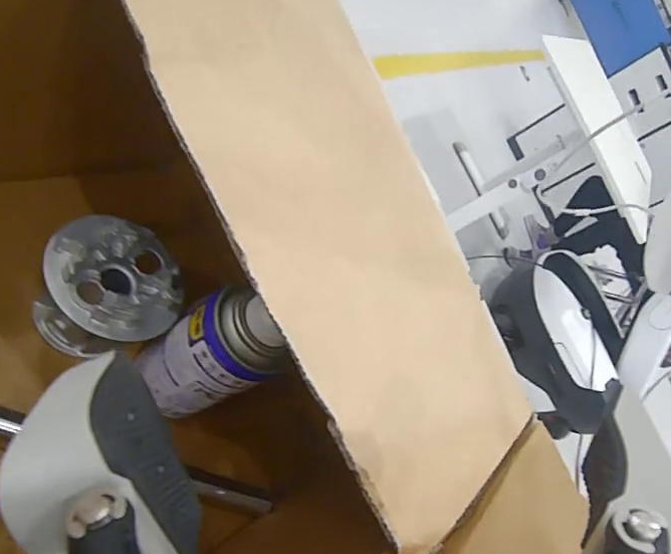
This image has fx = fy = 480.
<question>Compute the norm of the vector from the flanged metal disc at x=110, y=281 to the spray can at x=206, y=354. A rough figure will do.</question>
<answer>6 cm.</answer>
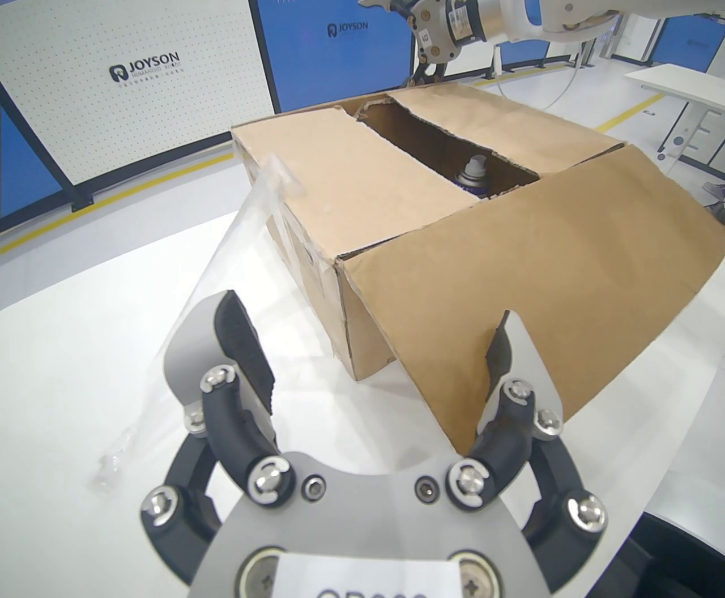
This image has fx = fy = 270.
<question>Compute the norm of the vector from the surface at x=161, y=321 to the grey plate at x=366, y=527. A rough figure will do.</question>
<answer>36 cm.</answer>
